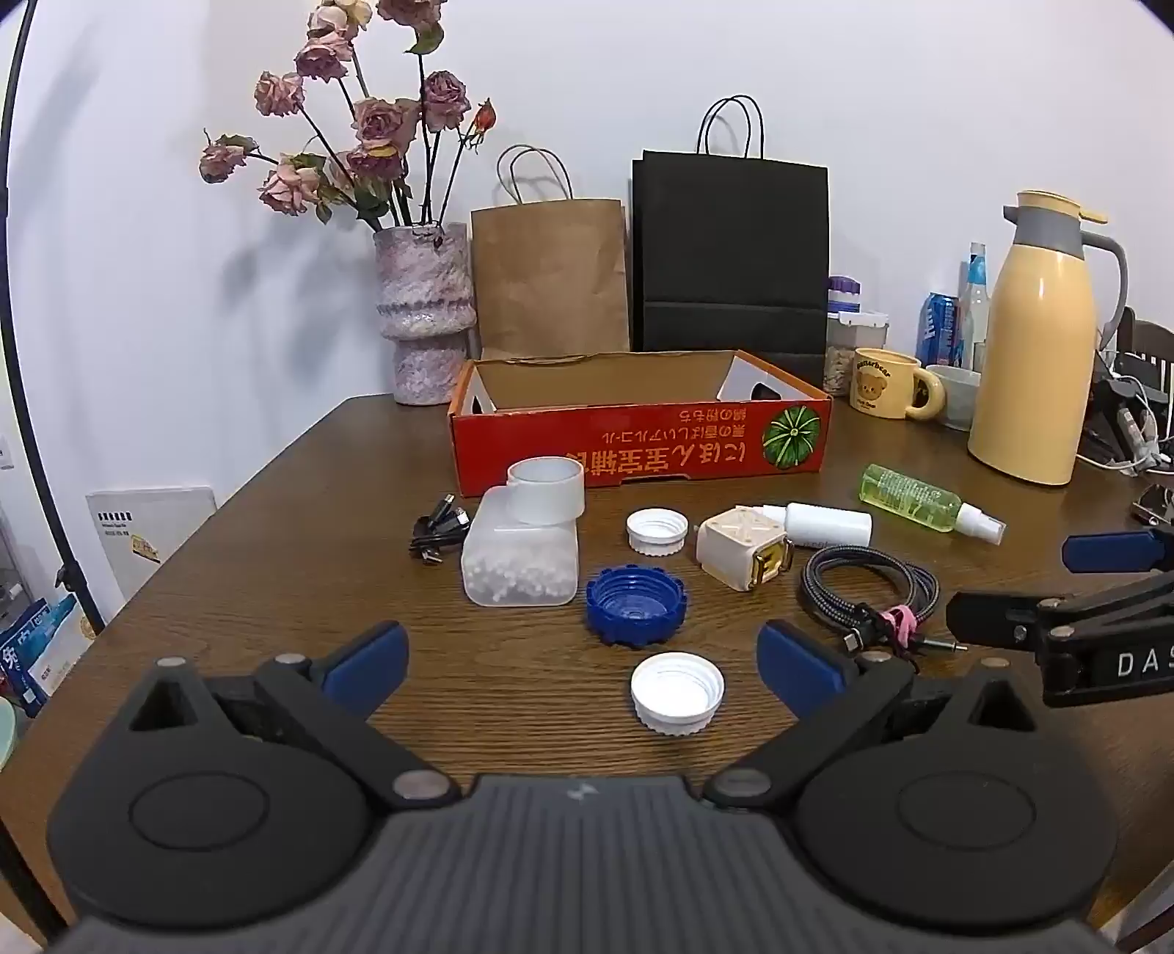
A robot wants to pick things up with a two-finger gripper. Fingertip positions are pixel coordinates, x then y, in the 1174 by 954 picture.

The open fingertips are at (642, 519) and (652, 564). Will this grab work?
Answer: Yes

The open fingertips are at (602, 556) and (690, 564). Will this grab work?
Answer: No

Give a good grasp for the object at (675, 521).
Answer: [[609, 548], [695, 528]]

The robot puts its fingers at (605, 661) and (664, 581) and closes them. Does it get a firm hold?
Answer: Yes

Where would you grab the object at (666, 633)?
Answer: [[567, 615], [703, 619]]

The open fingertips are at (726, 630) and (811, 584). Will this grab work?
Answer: No

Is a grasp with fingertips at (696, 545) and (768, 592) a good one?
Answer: Yes

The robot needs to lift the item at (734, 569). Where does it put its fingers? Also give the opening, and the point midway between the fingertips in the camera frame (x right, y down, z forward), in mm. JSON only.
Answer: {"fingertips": [[693, 536], [801, 588]], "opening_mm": 87, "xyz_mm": [101, 45, 333]}

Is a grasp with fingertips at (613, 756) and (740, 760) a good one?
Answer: No

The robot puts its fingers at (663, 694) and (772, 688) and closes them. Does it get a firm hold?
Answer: No

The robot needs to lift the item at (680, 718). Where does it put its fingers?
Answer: [[609, 695], [742, 707]]

